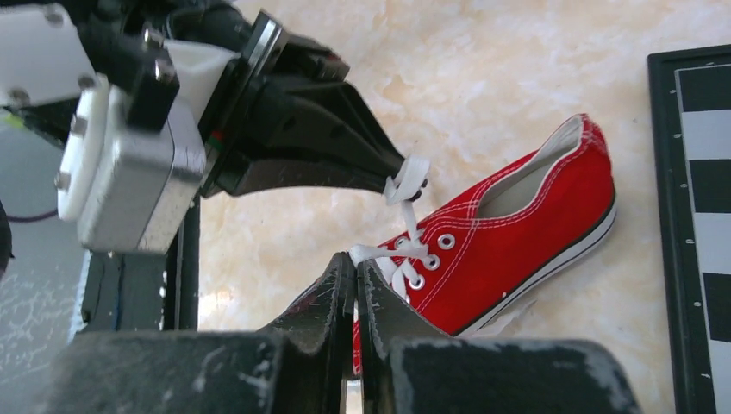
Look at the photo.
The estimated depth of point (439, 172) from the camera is 12.4 inches.
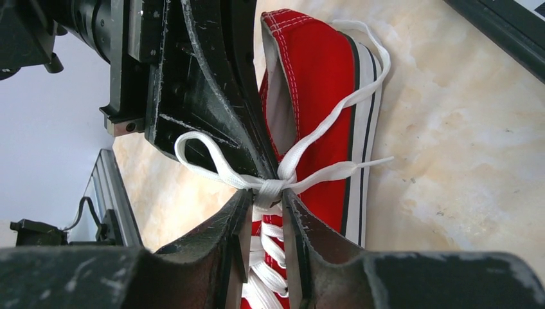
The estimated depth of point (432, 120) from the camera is 6.2 inches.
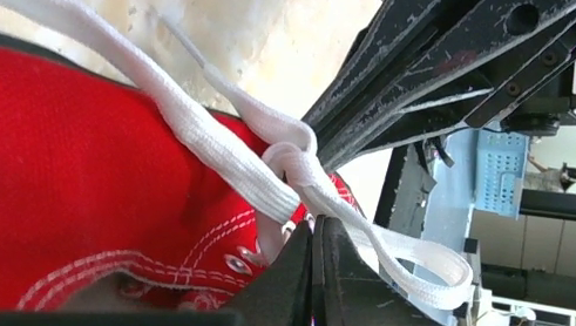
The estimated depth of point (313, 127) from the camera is 5.9 inches.
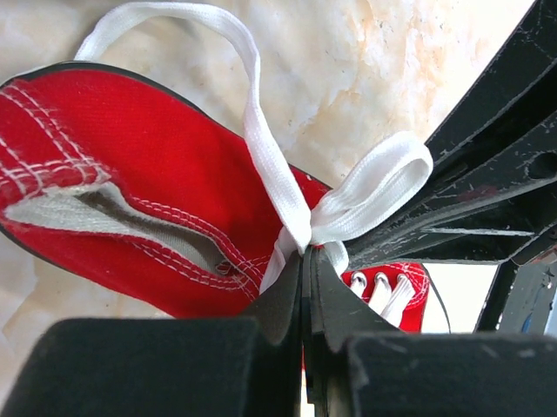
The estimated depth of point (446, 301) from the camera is 11.8 inches.
